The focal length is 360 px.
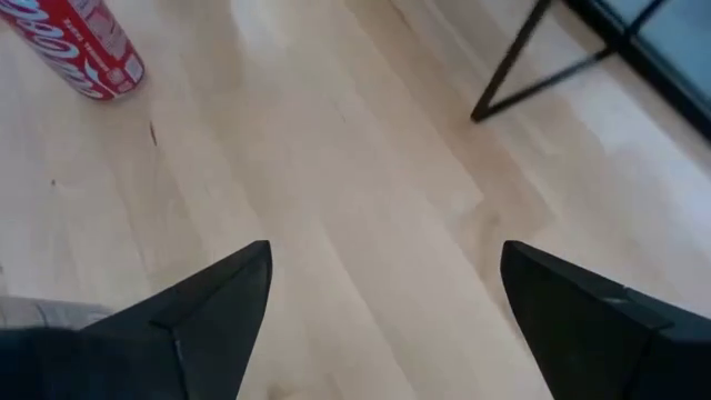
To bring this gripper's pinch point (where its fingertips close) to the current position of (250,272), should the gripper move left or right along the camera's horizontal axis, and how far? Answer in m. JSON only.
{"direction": "left", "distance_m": 0.035}

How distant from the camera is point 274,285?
0.946 ft

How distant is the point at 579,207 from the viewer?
328 mm

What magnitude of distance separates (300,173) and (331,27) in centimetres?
18.1

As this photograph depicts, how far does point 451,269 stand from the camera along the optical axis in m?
0.301

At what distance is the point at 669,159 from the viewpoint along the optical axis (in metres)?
0.353

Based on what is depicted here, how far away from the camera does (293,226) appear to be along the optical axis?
1.009 feet

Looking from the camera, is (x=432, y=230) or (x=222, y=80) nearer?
(x=432, y=230)

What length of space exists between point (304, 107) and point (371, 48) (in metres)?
0.103

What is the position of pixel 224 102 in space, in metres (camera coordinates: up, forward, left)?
(0.094, 0.350, 0.125)

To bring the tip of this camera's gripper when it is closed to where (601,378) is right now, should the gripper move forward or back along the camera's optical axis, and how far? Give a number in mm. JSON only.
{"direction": "back", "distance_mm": 38}

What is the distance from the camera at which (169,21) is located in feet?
1.266

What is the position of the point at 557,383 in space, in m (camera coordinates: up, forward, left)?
(-0.043, 0.084, -0.048)

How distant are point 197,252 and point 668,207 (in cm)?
42.4

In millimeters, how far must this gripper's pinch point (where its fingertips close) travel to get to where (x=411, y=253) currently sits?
200

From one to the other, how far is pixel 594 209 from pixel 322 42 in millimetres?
315

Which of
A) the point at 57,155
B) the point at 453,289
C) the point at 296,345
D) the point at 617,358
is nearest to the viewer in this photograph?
the point at 617,358

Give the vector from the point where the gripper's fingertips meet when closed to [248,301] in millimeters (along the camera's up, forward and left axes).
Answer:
(-6, -23, 36)

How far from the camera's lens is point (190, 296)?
0.070 meters

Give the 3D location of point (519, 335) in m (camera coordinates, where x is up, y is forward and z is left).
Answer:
(-0.107, 0.284, -0.131)

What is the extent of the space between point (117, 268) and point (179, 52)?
0.731 ft

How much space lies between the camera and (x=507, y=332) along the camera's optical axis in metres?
0.284

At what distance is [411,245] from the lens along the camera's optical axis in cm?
30.7

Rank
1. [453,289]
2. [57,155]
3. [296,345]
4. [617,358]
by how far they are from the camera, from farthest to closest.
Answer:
[57,155], [453,289], [296,345], [617,358]

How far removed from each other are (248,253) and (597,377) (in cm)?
8.2

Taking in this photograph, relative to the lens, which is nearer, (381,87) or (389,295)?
(389,295)

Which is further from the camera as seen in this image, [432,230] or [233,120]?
[233,120]
